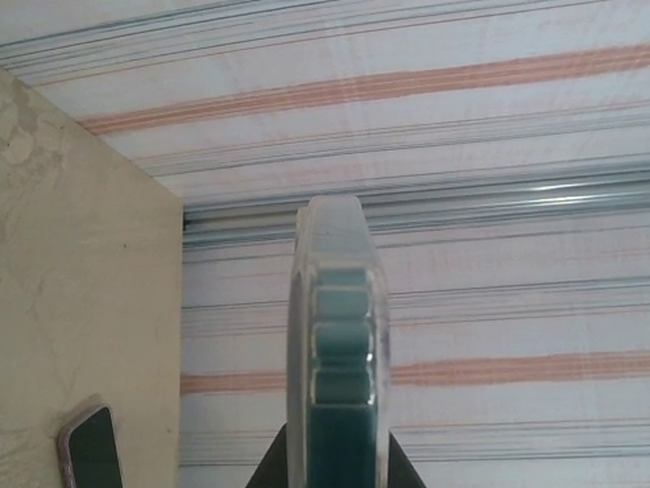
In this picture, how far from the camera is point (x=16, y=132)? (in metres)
approximately 0.452 m
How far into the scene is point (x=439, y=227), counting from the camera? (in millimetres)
approximately 782 mm
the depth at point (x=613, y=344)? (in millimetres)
approximately 707 mm
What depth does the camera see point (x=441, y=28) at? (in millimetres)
approximately 427 mm
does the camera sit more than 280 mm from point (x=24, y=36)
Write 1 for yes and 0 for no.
1
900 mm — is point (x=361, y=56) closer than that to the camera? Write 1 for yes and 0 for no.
1
